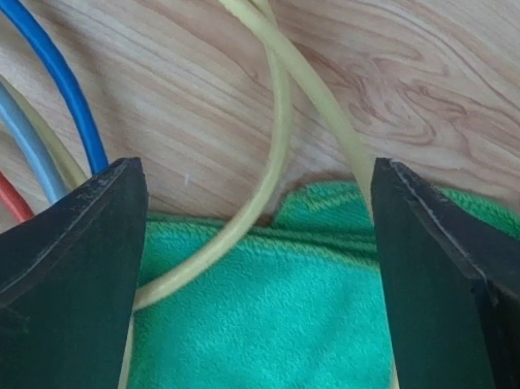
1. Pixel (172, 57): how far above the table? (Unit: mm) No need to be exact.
Its height is 0 mm.
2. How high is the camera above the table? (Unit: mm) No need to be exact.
It's 216 mm up.
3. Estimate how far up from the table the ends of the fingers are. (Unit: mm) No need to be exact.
The drop is 75 mm.
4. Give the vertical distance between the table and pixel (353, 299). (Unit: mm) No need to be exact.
Its height is 16 mm.
